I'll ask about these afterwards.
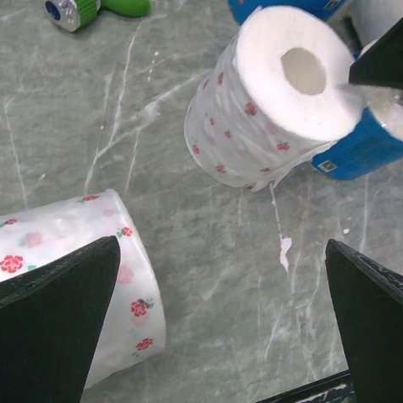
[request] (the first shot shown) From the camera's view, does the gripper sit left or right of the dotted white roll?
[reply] Left.
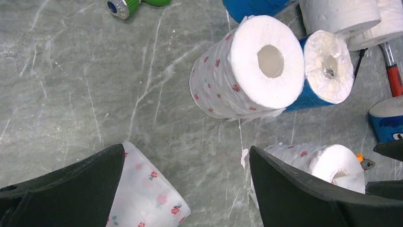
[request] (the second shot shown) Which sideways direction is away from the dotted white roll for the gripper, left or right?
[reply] Left.
